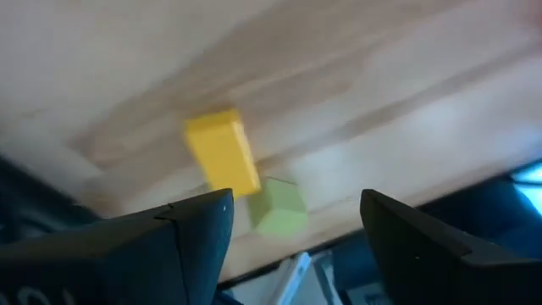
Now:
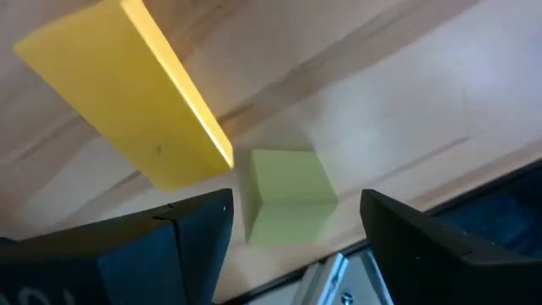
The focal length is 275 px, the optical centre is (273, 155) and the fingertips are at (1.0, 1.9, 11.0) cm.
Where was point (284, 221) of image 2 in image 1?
[282, 222]
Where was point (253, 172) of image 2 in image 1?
[267, 190]
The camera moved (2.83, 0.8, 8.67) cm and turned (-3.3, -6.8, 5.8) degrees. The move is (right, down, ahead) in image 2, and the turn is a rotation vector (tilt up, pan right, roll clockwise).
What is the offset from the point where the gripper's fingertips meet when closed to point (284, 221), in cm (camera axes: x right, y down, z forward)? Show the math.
Match in image 1: (282, 222)
Lens distortion: small
Without the rotation = (282, 222) rotated by (3.3, 6.8, -5.8) degrees = (321, 203)
Parallax in x = 321 − 284 = 37 px
Pixels from centre = 321 − 273 = 48 px
Depth = (focal length × move right − pixels from centre × move ahead) ÷ parallax = (275 × 2.83 − 48 × 8.67) ÷ 37 = (778.25 − 416.16) ÷ 37 = 362.09 ÷ 37 = 9.8 cm
Right of the camera = (x − centre x) × depth ÷ focal length = (284 − 273) × 9.8 ÷ 275 = 0.4 cm
Down from the camera = (y − centre y) × depth ÷ focal length = (221 − 155) × 9.8 ÷ 275 = 2.4 cm
Offset = (right, down, depth) − fingertips = (0.4, 2.4, 9.8) − (1.0, 1.9, 11.0) = (-0.6, 0.5, -1.2) cm
Would closing now pinch that exact spot? yes
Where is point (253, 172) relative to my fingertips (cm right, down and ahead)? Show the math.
Match in image 1: (267, 190)
Lens distortion: small
Without the rotation = (267, 190) rotated by (3.3, 6.8, -5.8) degrees = (302, 173)
Parallax in x = 302 − 253 = 49 px
Pixels from centre = 302 − 273 = 29 px
Depth = (focal length × move right − pixels from centre × move ahead) ÷ parallax = (275 × 2.83 − 29 × 8.67) ÷ 49 = (778.25 − 251.43) ÷ 49 = 526.82 ÷ 49 = 10.8 cm
Right of the camera = (x − centre x) × depth ÷ focal length = (253 − 273) × 10.8 ÷ 275 = -0.8 cm
Down from the camera = (y − centre y) × depth ÷ focal length = (172 − 155) × 10.8 ÷ 275 = 0.7 cm
Offset = (right, down, depth) − fingertips = (-0.8, 0.7, 10.8) − (1.0, 1.9, 11.0) = (-1.8, -1.2, -0.2) cm
Would closing now pinch that exact spot? maybe
